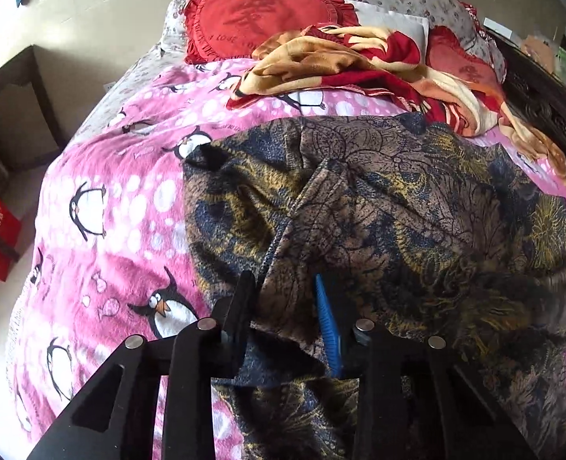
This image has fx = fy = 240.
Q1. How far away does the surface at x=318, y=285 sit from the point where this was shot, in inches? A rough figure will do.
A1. 4

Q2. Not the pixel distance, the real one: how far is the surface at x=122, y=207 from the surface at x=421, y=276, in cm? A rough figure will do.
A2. 22

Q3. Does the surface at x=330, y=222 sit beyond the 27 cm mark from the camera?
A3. no

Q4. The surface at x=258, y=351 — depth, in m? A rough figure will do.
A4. 0.11

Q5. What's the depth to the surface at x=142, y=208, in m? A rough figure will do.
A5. 0.16

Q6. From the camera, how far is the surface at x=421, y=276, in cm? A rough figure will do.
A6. 14

